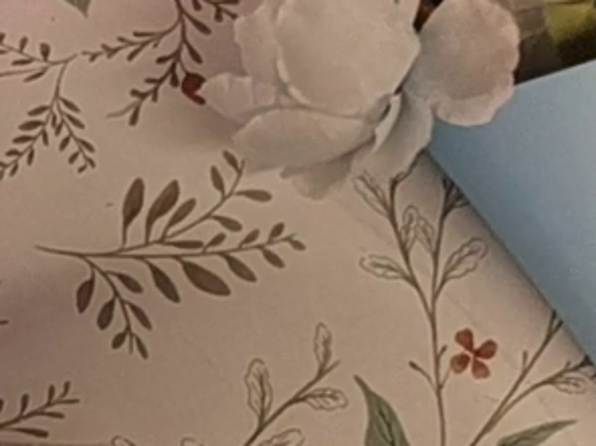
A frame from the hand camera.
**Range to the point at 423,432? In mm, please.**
171 mm.

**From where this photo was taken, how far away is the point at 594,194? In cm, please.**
14.7 cm.

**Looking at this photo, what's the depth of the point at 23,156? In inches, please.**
7.0 in.

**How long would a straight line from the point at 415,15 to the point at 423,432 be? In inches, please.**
4.1 in.

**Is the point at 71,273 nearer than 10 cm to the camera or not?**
Nope.

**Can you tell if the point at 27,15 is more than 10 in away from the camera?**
Nope.

